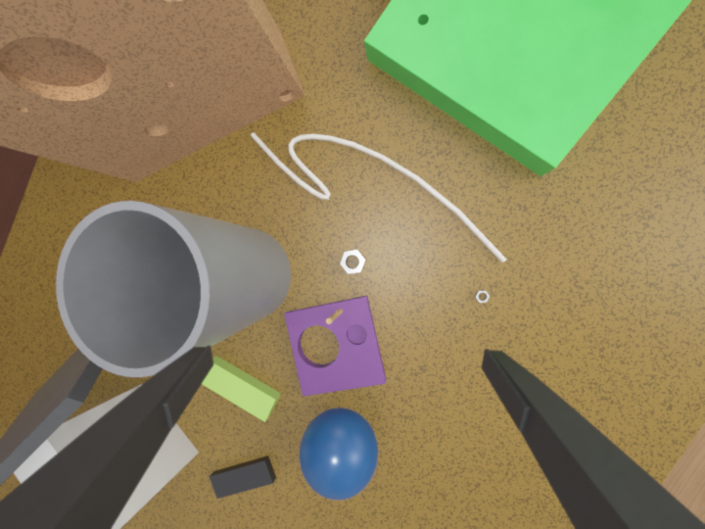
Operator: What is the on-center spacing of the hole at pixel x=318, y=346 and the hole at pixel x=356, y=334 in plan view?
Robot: 0.037 m
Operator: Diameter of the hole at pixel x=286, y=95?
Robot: 0.015 m
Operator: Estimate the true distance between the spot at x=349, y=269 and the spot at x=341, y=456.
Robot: 0.143 m
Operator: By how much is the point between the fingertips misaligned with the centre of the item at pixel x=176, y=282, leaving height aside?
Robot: 0.130 m
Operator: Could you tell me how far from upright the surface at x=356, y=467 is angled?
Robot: 52°
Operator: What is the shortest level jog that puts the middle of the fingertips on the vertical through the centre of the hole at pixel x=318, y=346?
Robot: 0.072 m
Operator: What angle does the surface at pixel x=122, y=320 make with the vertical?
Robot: 1°
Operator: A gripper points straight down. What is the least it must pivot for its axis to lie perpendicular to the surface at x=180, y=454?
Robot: 90°
